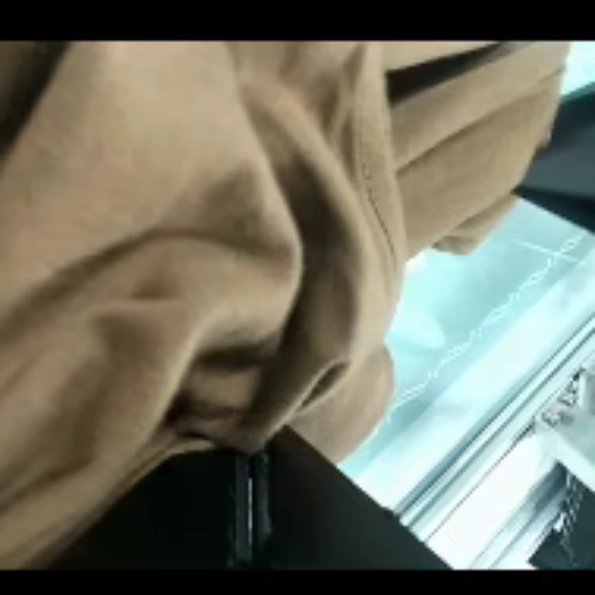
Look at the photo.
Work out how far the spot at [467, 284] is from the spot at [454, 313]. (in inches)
0.6 inches
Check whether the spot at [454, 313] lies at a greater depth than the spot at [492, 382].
No
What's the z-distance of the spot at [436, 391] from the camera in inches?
14.9 inches
